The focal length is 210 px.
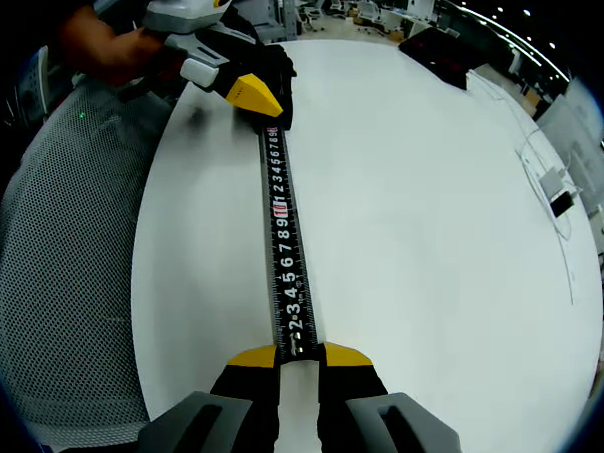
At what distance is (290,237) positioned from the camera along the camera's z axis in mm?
140

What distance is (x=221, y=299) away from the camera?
0.14m

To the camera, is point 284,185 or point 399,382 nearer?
point 399,382

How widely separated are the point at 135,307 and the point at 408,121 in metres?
0.34

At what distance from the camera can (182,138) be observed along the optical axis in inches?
8.35

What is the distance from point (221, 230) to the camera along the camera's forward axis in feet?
0.51

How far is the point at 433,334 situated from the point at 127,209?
30.9 centimetres

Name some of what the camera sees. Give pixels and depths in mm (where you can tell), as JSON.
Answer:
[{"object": "blade", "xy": [282, 244], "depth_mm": 136}, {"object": "grey mesh chair", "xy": [69, 275]}, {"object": "case", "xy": [270, 80], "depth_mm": 172}]

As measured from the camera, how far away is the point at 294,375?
0.366 ft

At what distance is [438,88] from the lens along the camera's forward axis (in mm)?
249

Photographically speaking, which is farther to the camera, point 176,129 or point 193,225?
point 176,129

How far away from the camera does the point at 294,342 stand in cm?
10.3

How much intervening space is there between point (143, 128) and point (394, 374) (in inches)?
15.58

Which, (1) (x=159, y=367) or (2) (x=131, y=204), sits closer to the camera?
(1) (x=159, y=367)

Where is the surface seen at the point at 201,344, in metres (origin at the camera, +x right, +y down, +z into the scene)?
(-0.071, 0.083, 0.121)

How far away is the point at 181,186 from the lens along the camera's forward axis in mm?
178

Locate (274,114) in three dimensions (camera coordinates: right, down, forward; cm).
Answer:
(-2.4, -10.2, 17.2)

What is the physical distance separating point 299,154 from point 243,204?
6.8cm
